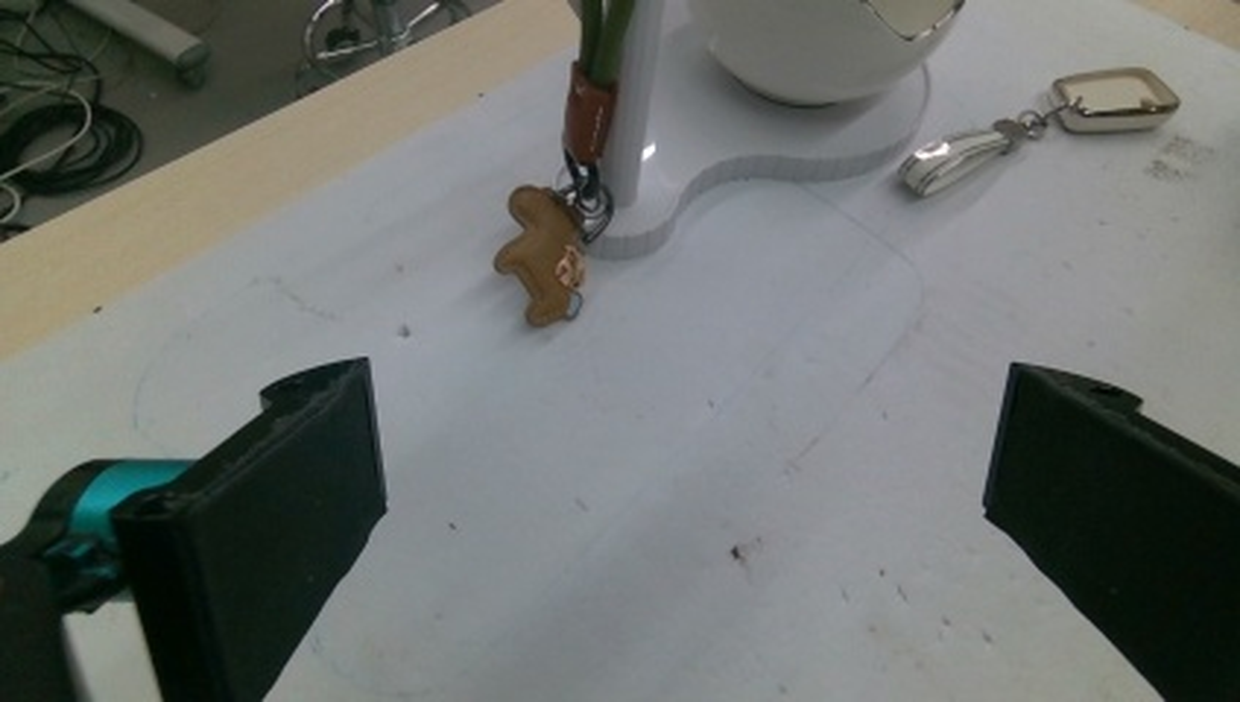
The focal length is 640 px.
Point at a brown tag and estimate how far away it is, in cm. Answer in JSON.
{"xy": [592, 100], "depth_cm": 22.5}
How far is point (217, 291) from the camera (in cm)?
26.5
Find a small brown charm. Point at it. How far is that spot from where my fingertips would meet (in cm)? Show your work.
Where the fingertips would meet: at (674, 393), depth ≈ 11.4 cm
Small brown charm: at (539, 255), depth ≈ 25.8 cm
Ahead = object depth - fingertip depth = 25.8 - 11.4 = 14.4 cm
Right of the fingertips ≈ -4.2 cm
Down from the fingertips ≈ -4.6 cm
Straight-line distance = √(ahead² + right² + down²) = √(14.4² + (-4.2)² + (-4.6)²) = 15.7 cm
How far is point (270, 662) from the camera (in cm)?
6.6
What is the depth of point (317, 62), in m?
1.152
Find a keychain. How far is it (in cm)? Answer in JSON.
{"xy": [1104, 100], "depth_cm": 36.0}
